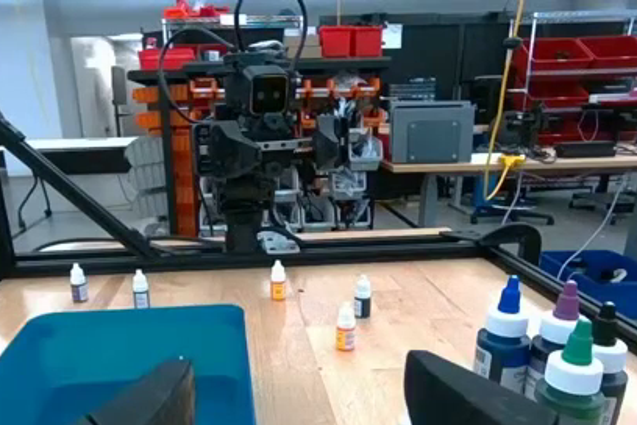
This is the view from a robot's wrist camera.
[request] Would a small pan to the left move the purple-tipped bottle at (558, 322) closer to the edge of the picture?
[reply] yes
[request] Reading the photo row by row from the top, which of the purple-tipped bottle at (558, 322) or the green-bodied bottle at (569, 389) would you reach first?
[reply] the purple-tipped bottle
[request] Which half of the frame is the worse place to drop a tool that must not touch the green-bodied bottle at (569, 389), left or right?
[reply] right
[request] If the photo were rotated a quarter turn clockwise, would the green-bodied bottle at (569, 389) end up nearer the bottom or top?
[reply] bottom
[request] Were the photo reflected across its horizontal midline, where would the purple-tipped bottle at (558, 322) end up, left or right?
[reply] right
